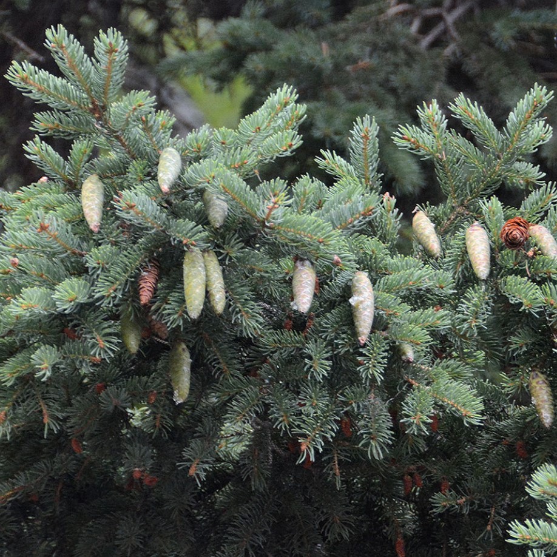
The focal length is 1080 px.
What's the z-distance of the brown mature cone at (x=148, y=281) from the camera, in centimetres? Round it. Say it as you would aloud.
Seventy-three centimetres

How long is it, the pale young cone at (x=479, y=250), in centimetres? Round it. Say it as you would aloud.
Four centimetres

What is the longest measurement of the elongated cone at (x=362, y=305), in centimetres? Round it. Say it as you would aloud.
Five centimetres

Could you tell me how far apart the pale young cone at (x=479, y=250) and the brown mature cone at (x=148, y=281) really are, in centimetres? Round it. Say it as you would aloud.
Twenty-four centimetres

